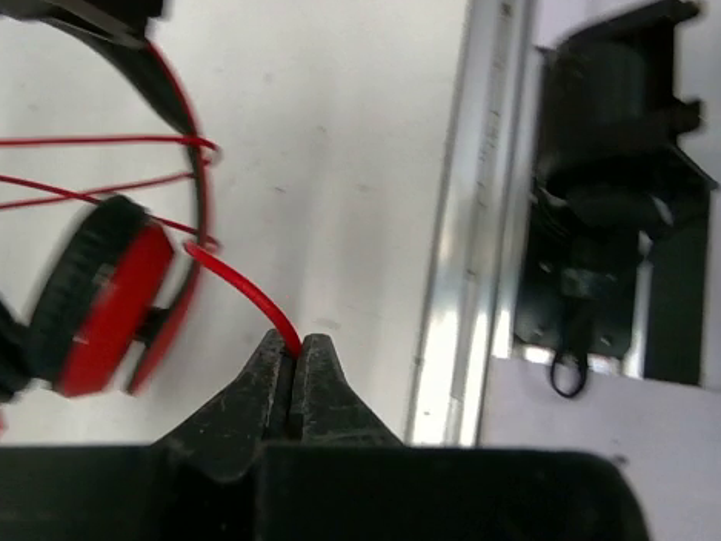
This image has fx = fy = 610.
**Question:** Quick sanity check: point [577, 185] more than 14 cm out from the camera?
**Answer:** yes

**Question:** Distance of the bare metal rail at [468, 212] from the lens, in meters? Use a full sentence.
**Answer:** From the lens, the bare metal rail at [468, 212] is about 0.403 m away.

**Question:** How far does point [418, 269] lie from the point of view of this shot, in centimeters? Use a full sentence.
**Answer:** From where the picture was taken, point [418, 269] is about 38.9 cm away.

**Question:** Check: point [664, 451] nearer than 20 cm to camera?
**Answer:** no

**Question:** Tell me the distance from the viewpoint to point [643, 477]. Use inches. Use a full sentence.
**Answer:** Point [643, 477] has a depth from the camera of 14.1 in.

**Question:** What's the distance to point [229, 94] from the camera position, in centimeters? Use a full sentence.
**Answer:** Relative to the camera, point [229, 94] sits at a depth of 42.0 cm.

